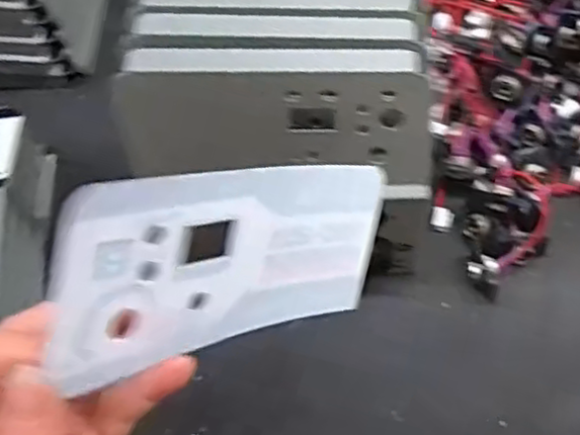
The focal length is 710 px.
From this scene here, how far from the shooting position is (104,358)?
25.3 cm

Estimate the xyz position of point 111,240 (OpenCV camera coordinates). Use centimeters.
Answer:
(-5.3, 0.7, 24.1)

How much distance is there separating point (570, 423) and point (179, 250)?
0.27m

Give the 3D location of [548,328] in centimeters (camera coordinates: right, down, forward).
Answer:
(17.5, 7.5, 45.7)

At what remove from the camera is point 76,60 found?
56.9 centimetres

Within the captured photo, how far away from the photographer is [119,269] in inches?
9.72

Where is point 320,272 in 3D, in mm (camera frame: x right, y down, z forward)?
(16, 24, 322)

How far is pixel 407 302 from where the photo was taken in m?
0.45

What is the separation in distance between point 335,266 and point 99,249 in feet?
0.39

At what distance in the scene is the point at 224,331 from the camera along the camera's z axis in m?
0.29

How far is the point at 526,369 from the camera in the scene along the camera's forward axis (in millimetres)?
443

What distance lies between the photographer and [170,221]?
0.843 feet

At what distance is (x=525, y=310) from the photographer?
1.480 ft

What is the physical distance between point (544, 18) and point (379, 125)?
234mm

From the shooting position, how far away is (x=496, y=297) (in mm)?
447
